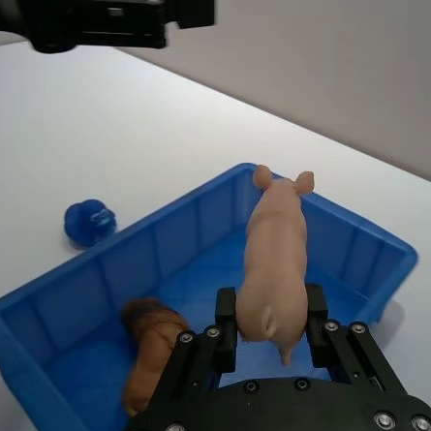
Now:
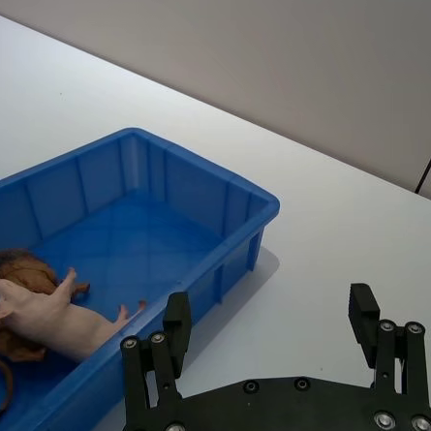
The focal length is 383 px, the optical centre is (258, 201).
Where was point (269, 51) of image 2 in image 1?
[374, 73]
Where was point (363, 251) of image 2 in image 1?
out of view
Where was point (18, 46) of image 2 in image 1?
[115, 69]
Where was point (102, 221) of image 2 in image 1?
[215, 259]
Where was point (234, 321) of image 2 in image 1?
hidden
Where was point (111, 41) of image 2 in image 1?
[202, 62]
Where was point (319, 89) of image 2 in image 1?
[430, 113]
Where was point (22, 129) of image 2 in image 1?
[126, 156]
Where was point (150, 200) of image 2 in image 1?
hidden
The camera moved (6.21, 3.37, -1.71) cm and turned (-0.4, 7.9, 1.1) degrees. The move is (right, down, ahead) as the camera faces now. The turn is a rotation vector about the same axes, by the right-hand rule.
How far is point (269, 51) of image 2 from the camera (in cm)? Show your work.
In image 1: (374, 73)
Lens distortion: small
Corrected for the turn = (374, 73) rotated by (0.4, -7.9, -1.1) degrees = (316, 72)
Disparity in x = 316 − 269 = 47 px
Pixels from centre = 316 − 258 = 58 px
Depth = (focal length × move right − pixels from centre × move ahead) / disparity = (383 × 6.21 − 58 × (-1.71)) / 47 = (2378.43 − (-99.18)) / 47 = 2477.61 / 47 = 52.7 cm
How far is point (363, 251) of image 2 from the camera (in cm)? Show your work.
In image 1: out of view, so can't triangulate
Estimated depth ≈ 38.7 cm
